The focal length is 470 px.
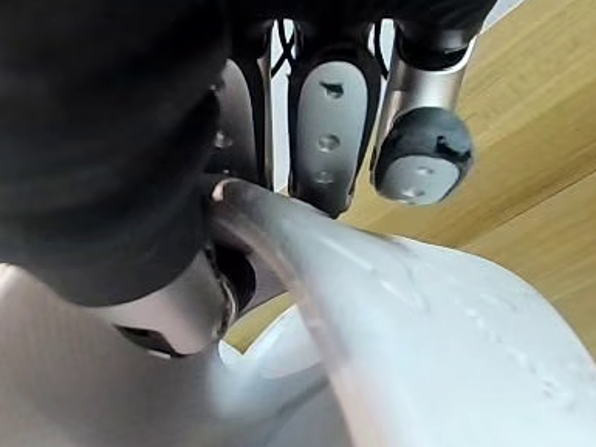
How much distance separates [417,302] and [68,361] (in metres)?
0.064

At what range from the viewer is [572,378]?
0.227 feet

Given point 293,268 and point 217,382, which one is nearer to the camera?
point 293,268

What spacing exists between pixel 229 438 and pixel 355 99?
8.7 centimetres

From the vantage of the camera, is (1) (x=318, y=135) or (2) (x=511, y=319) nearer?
(2) (x=511, y=319)

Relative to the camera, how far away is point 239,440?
11.8 cm

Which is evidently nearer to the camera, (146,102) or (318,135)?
(146,102)

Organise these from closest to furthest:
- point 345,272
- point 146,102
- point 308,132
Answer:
point 146,102, point 345,272, point 308,132

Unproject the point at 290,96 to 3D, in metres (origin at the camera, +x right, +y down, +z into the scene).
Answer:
(-0.002, -0.027, 0.097)

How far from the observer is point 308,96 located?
95mm

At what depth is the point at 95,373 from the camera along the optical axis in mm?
91

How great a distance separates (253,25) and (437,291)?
0.055 m

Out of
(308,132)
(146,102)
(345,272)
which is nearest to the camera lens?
(146,102)

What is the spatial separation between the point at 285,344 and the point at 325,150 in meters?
0.057

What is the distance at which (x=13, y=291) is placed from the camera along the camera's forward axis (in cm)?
7.7

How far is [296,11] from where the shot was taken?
7.1 centimetres

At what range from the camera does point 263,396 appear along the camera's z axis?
124mm

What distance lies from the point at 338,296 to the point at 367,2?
45mm

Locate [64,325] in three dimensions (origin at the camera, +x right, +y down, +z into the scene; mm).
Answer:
(-42, 18, 84)

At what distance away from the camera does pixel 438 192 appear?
11.9cm

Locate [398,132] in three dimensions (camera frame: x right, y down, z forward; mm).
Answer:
(24, -22, 110)

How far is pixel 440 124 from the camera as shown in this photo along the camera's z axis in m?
0.107
